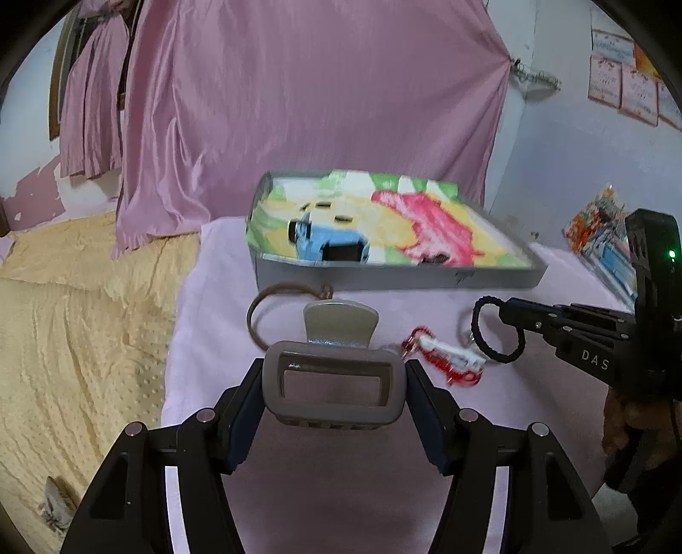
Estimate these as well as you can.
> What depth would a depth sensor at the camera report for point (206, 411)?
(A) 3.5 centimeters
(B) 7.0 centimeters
(B) 7.0 centimeters
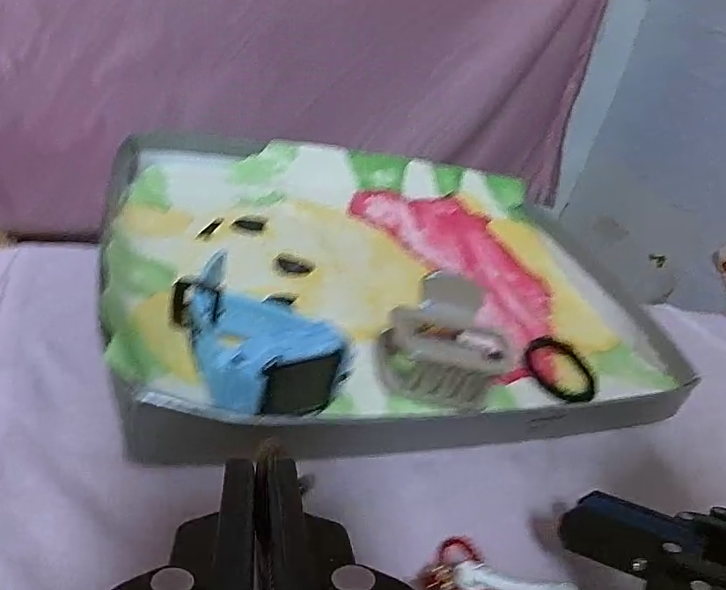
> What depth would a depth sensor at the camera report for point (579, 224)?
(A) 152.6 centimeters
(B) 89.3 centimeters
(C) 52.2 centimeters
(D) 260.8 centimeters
(A) 152.6 centimeters
